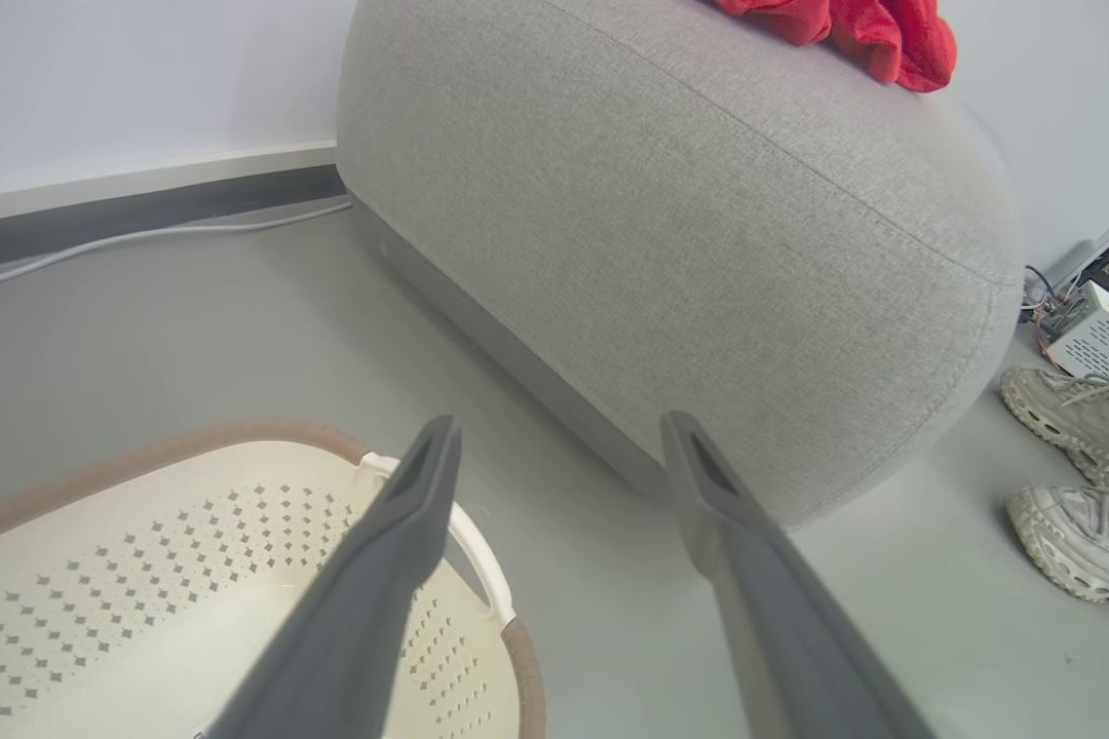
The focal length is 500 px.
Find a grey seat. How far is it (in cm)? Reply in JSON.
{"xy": [714, 225], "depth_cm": 28.9}
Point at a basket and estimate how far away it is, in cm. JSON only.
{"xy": [170, 575], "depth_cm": 27.5}
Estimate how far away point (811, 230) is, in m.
0.27
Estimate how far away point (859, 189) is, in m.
0.27
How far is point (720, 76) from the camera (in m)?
0.29
